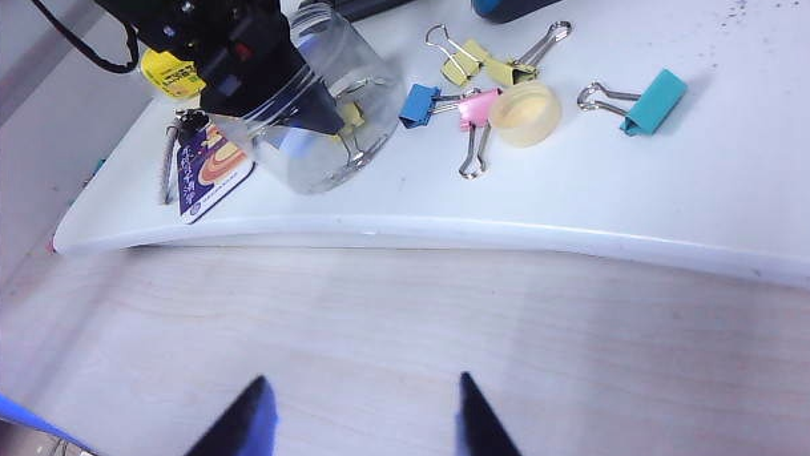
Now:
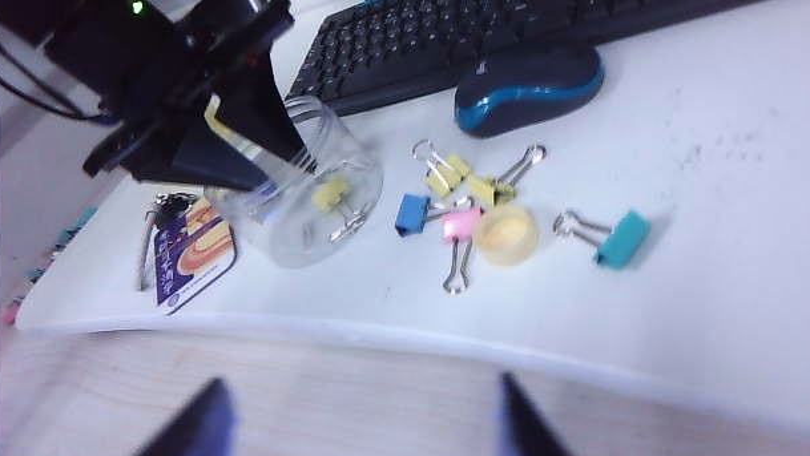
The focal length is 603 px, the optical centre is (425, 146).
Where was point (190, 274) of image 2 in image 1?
[211, 184]
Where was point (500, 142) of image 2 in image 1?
[522, 24]
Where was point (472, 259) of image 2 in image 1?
[490, 143]
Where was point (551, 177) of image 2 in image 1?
[576, 52]
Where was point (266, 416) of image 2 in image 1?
[292, 318]
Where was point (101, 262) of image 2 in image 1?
[130, 182]
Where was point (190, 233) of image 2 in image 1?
[210, 145]
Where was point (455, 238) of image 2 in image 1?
[472, 124]
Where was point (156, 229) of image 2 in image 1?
[178, 144]
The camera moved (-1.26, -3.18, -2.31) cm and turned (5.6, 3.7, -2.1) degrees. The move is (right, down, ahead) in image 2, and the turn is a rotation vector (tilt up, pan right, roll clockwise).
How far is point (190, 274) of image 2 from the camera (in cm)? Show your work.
Match in image 1: (211, 184)
Lens distortion: small
With the camera's turn undone = (211, 184) rotated by (-5.6, -3.7, 2.1) degrees = (161, 237)
Shift in y = 237 - 274 = -37 px
Pixels from centre = 237 - 146 = 91 px
Depth = (focal length · move down - pixels from centre · move ahead) / shift = (603 · (-3.18) - 91 · (-2.31)) / (-37) = (-1917.54 - (-210.21)) / (-37) = -1707.33 / (-37) = 46.1 cm
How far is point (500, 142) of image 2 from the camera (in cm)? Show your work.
Match in image 1: (522, 24)
Lens distortion: small
With the camera's turn undone = (522, 24) rotated by (-5.6, -3.7, 2.1) degrees = (485, 88)
Shift in y = 88 - 142 = -54 px
Pixels from centre = 88 - 146 = -58 px
Depth = (focal length · move down - pixels from centre · move ahead) / shift = (603 · (-3.18) - (-58) · (-2.31)) / (-54) = (-1917.54 - 133.98) / (-54) = -2051.52 / (-54) = 38.0 cm
